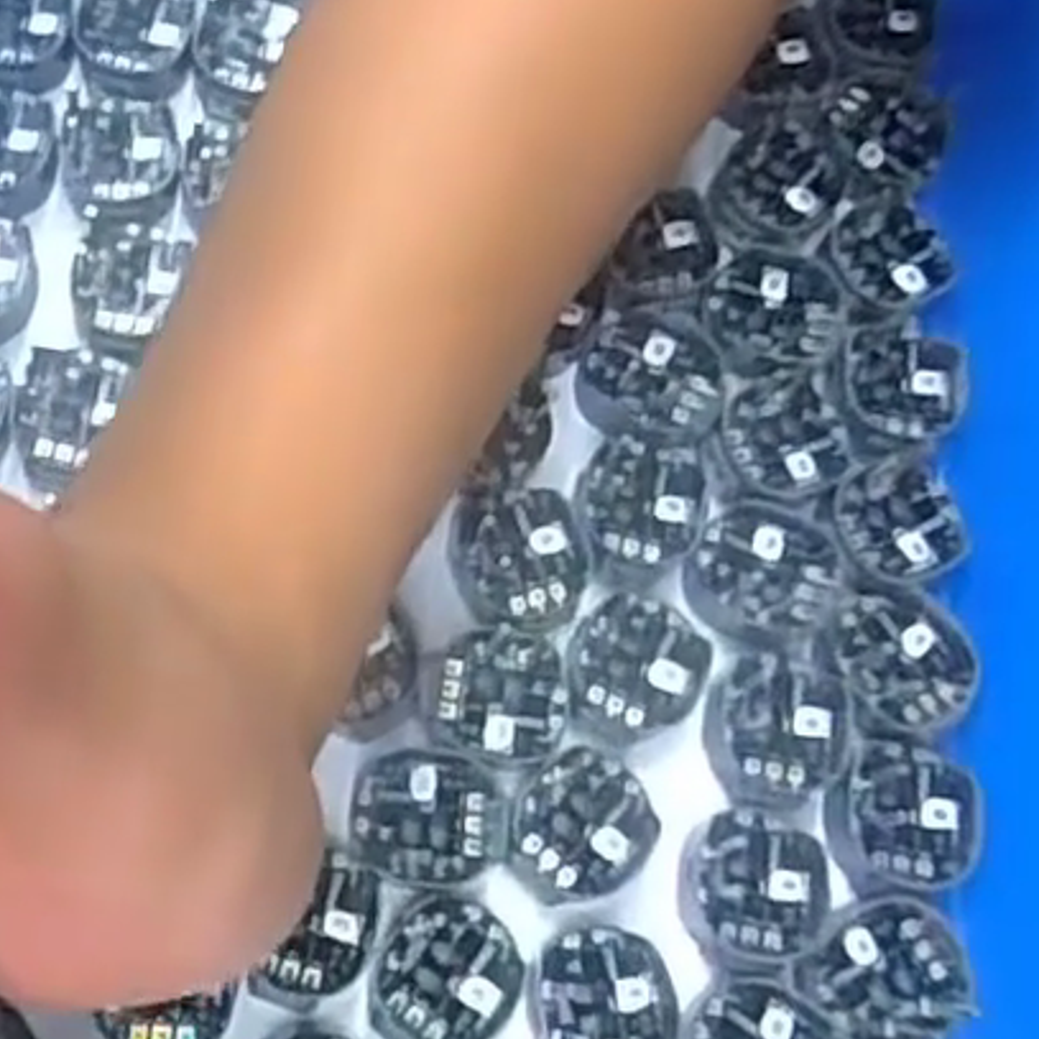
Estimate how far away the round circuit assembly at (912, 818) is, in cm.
28.9
